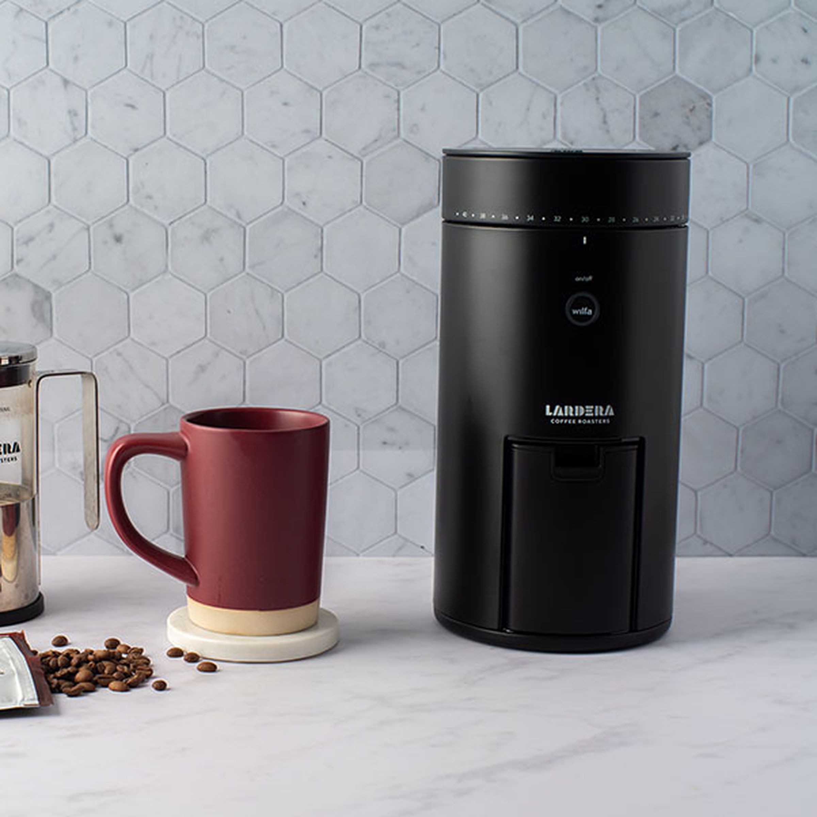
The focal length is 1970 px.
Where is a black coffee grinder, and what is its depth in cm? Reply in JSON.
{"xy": [560, 394], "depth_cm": 101.2}
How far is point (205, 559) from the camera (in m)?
1.03
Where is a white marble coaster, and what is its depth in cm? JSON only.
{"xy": [252, 644], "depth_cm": 102.3}
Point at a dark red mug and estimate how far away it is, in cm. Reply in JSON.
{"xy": [240, 514], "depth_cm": 101.7}
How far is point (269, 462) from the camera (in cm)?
101.4
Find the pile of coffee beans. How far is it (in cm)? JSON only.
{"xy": [106, 666], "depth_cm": 100.2}
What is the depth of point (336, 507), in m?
1.23
